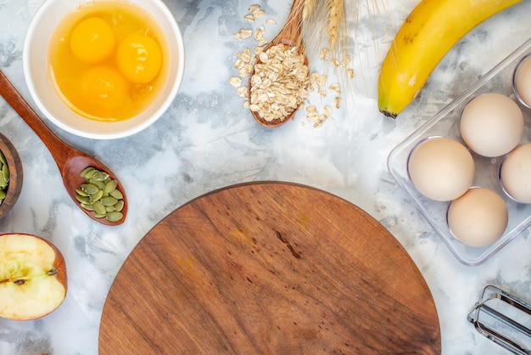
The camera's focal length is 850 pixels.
The real-world width of the raw egg yolk seen at (x=101, y=92) is close to four centimetres.
The white egg seen at (x=441, y=168) measures five centimetres across.
